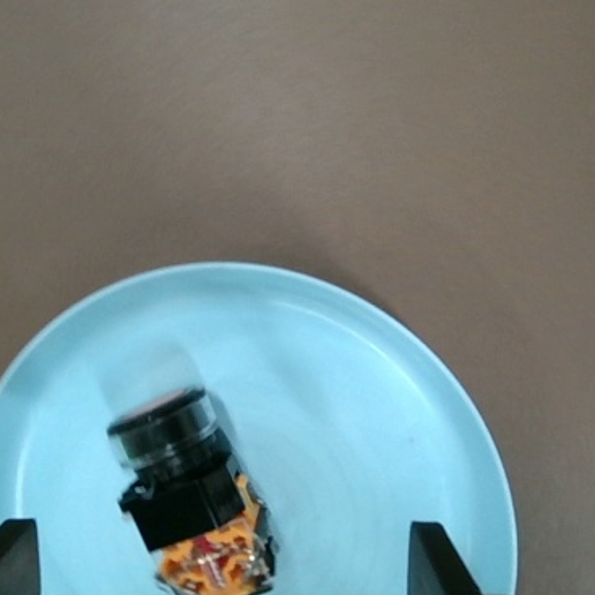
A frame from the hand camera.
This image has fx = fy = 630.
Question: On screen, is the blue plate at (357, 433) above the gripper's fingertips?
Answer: yes

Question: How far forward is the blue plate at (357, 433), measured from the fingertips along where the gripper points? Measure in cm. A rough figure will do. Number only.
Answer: 5

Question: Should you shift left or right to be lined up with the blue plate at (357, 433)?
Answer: right

